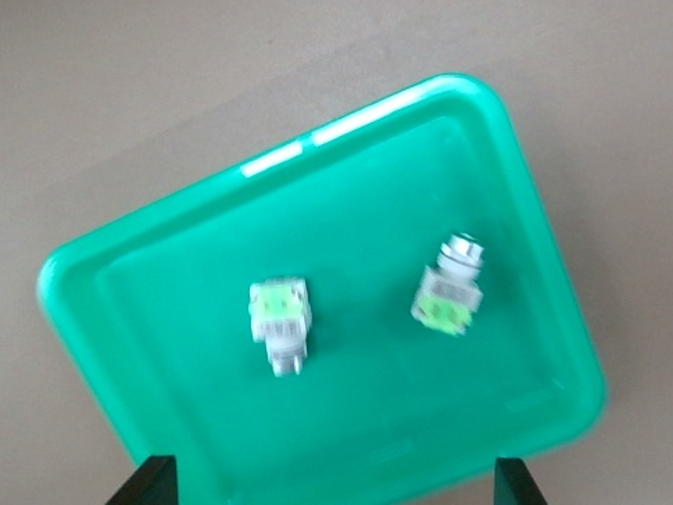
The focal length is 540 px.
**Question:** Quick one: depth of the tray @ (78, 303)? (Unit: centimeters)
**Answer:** 37.8 centimeters

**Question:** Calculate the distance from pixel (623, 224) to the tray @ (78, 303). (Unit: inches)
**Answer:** 15.0 inches

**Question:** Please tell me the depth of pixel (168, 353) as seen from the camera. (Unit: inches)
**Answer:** 16.2 inches

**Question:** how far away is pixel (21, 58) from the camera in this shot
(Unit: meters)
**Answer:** 0.374 meters

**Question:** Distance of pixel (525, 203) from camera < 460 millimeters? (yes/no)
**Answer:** yes

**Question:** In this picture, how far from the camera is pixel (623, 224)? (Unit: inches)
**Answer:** 14.3 inches

